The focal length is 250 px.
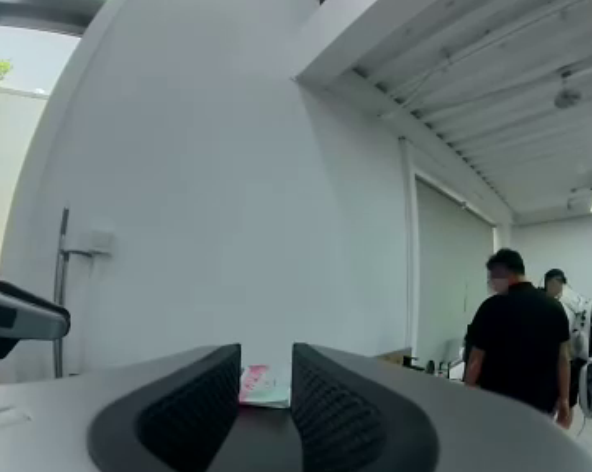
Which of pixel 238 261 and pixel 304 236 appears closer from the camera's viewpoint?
pixel 238 261

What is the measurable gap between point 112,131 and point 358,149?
4.689ft

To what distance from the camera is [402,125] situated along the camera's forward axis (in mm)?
1898

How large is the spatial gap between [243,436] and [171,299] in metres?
0.618

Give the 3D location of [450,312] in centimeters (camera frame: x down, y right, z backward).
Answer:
(84.3, 170.5, -249.9)

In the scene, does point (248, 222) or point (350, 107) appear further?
point (350, 107)

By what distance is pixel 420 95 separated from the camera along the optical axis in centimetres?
172.0

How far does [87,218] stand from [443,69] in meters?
2.222

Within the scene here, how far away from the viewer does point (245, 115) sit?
1.142m

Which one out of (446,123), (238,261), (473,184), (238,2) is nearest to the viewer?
(238,261)

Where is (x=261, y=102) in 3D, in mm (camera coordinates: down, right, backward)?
(-713, -173, -1207)

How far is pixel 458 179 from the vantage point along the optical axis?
2.562m

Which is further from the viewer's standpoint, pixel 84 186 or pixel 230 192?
pixel 230 192

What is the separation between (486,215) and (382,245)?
116.23 inches

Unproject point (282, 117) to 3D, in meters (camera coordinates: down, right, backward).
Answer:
(-0.655, -0.064, -1.278)

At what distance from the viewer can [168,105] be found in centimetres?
92.3

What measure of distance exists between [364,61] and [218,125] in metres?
1.184

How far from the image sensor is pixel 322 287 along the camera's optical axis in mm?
1293

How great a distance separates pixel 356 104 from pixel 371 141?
29.4cm

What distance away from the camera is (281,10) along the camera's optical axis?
1402 millimetres

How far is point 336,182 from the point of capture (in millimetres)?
1447

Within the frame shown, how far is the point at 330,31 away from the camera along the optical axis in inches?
44.36

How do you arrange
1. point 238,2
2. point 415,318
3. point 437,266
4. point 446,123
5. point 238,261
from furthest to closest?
point 437,266
point 446,123
point 415,318
point 238,2
point 238,261
